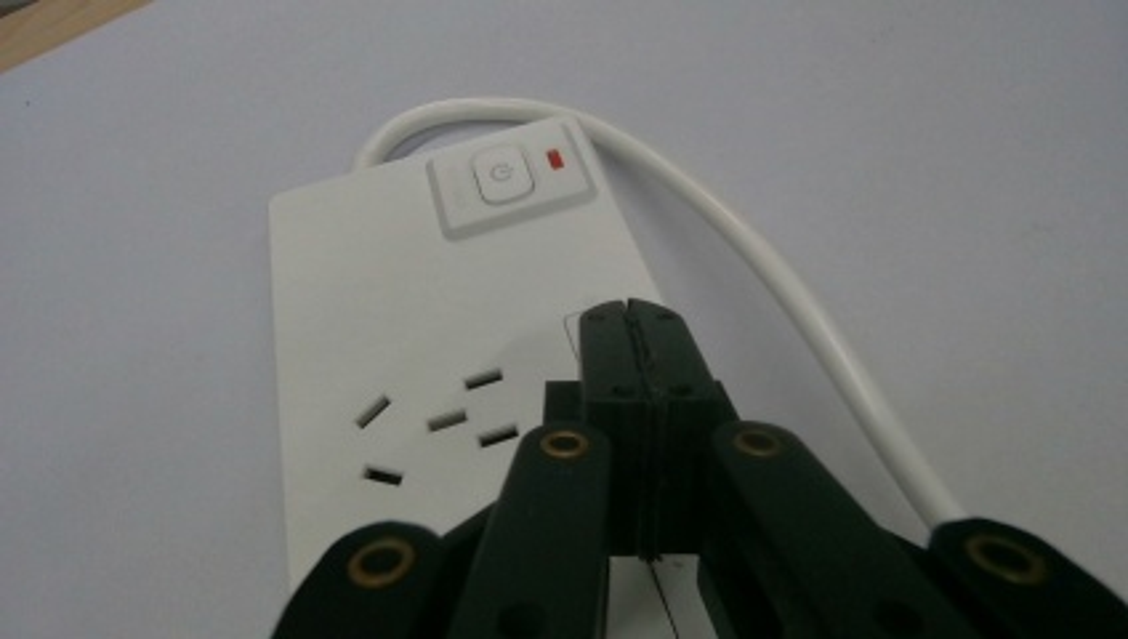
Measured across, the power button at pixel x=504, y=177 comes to 1.3 cm.
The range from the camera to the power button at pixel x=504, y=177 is 14.4 cm.
